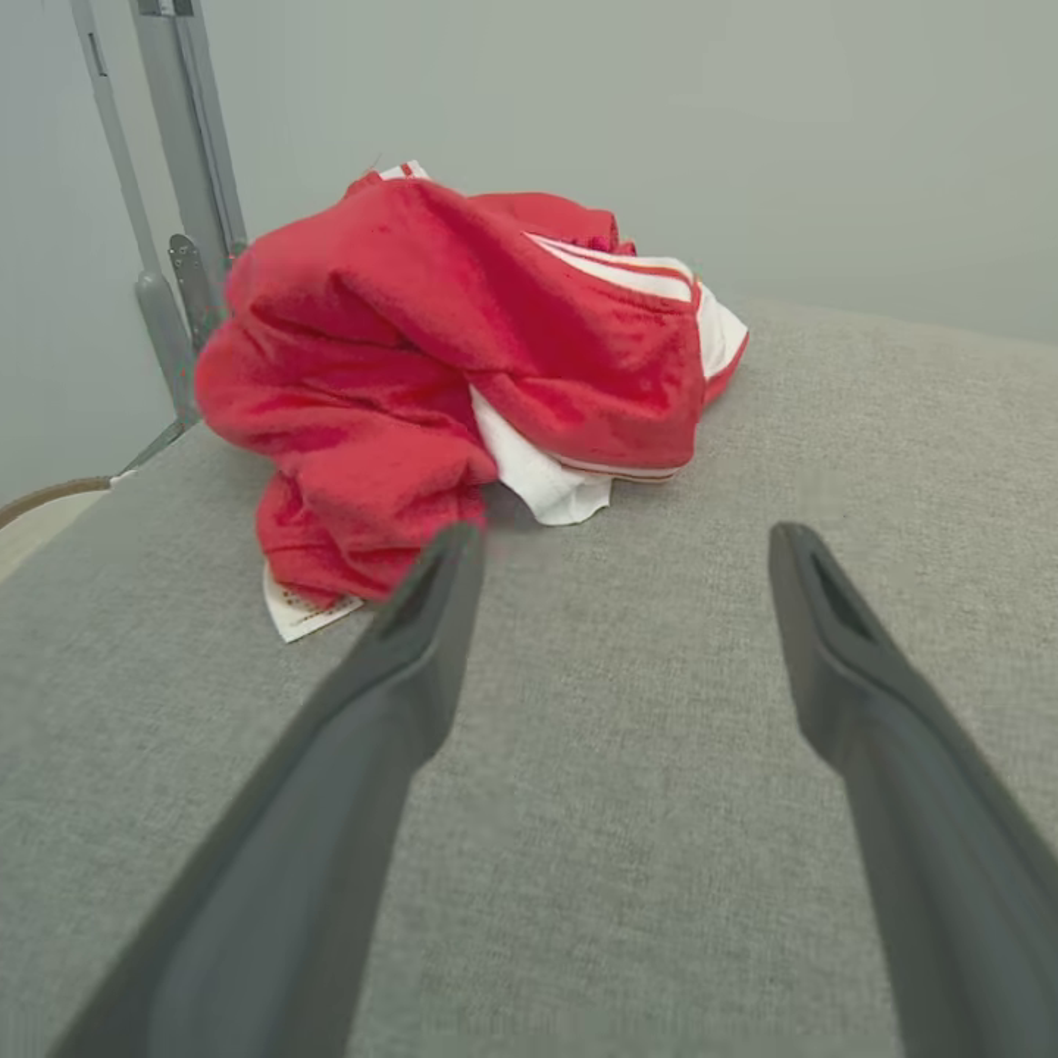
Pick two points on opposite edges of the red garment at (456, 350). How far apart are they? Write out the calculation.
Actual size ≈ 12.2 cm
Edges: (382, 172), (517, 494)
Size in pixels = √((517 - 382)² + (494 - 172)²) = 349 px
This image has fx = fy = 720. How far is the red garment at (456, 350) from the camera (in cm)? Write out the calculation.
Depth = focal length × actual size / size in pixels = 720 × 12.2 / 349 = 25.2 cm
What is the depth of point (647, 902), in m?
0.176
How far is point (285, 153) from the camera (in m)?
0.768
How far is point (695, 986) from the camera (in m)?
0.164
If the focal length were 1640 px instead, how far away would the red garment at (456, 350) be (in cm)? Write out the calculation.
Depth = focal length × actual size / size in pixels = 1640 × 12.2 / 349 = 57.3 cm
